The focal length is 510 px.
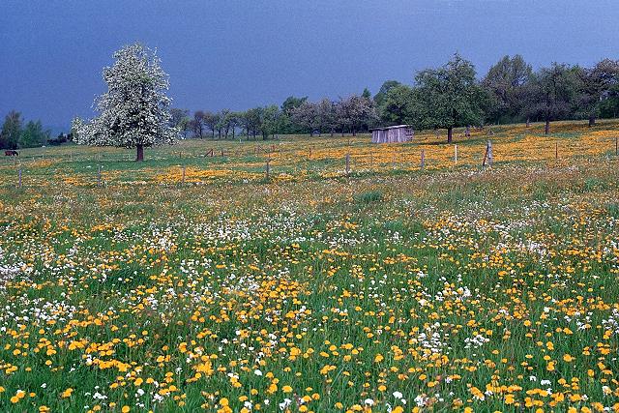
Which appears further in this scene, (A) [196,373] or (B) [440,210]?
(B) [440,210]

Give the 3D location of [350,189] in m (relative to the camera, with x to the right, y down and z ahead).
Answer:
(1.94, -0.82, 23.83)

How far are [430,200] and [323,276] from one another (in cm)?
1021

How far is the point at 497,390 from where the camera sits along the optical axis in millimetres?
4734

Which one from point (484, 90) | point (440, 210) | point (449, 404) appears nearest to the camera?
point (449, 404)

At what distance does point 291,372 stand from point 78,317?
11.3ft

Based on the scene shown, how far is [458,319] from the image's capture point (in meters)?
6.99

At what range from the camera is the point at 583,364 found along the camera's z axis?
5523mm

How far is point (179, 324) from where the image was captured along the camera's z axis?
22.1 ft

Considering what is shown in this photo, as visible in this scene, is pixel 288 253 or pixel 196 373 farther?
pixel 288 253

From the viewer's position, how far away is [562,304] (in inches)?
284

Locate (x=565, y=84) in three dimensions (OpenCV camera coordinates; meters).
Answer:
(39.74, -18.93, 78.50)

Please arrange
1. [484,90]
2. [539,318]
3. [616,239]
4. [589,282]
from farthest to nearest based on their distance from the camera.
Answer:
[484,90] > [616,239] > [589,282] > [539,318]

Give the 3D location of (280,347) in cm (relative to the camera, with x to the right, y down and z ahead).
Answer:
(-34, 170, 608)

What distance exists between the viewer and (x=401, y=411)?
401 cm

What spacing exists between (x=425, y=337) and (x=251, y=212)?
12.0 meters

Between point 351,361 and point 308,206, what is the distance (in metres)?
13.2

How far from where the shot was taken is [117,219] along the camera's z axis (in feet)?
56.2

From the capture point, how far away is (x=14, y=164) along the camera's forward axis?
61875 millimetres

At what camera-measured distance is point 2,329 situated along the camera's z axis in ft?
20.6

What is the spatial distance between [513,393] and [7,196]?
27538mm

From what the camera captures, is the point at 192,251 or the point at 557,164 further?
the point at 557,164

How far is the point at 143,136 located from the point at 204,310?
175 feet
